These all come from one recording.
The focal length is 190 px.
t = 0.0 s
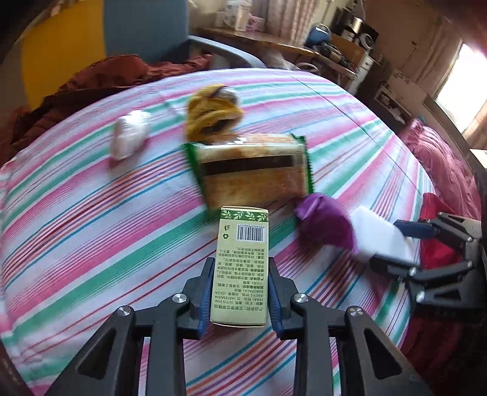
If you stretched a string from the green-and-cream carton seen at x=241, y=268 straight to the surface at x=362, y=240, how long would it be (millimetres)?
roughly 120 millimetres
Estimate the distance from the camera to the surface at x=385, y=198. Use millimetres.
roughly 210 millimetres
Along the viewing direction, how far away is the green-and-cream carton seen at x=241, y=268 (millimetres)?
roughly 96 millimetres
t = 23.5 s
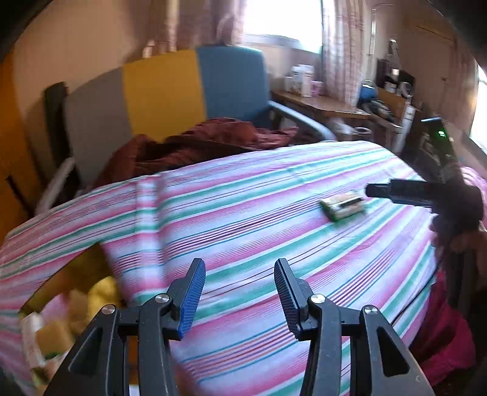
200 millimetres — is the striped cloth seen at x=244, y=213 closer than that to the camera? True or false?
false
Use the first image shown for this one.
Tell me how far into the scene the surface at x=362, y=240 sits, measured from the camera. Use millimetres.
roughly 142 millimetres
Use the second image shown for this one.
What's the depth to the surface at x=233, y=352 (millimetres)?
roughly 173 millimetres
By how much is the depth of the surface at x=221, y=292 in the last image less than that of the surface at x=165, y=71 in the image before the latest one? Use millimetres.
82 millimetres
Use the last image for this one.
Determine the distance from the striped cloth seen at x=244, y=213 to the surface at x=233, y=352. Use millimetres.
roughly 226 millimetres
